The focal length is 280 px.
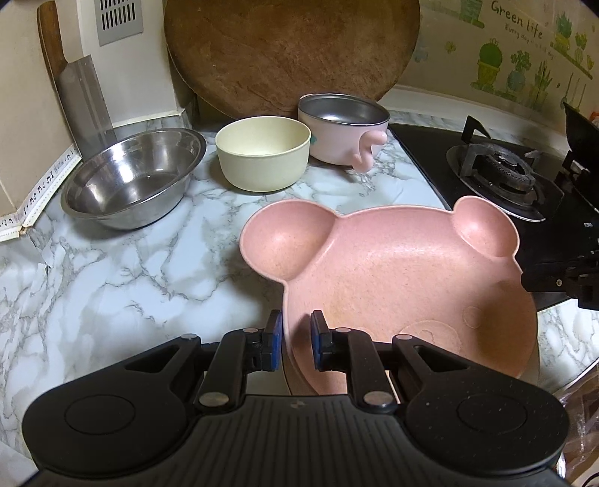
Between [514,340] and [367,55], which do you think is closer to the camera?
[514,340]

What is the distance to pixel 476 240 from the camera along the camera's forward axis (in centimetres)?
20.6

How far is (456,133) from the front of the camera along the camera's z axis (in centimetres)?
47.6

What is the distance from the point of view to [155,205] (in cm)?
25.9

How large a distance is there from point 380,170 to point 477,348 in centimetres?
27.2

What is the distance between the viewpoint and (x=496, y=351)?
0.16 meters

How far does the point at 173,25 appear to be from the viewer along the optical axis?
26.1 cm

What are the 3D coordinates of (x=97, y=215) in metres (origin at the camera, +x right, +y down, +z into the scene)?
(-0.197, -0.034, 0.227)

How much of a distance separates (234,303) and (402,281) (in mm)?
134

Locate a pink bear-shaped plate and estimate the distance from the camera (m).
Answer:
(393, 270), 0.202 m

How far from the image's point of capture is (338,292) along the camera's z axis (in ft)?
0.61

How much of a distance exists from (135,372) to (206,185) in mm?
302

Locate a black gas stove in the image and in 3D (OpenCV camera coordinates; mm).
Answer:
[498,169], at (298, -118, 320)

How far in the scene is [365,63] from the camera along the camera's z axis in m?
0.36

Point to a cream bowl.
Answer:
(262, 154)

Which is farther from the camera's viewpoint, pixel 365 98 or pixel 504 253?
pixel 365 98

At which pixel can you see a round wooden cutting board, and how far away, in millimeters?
[285, 49], 330 millimeters

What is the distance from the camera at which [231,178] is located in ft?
1.01

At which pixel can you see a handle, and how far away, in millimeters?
(364, 151), 300 millimeters

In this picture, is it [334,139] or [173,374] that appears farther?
[334,139]

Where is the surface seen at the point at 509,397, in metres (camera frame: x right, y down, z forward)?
(0.055, 0.038, 0.048)

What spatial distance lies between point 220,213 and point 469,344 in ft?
0.89

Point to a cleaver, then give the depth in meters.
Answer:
(82,94), 0.269 meters
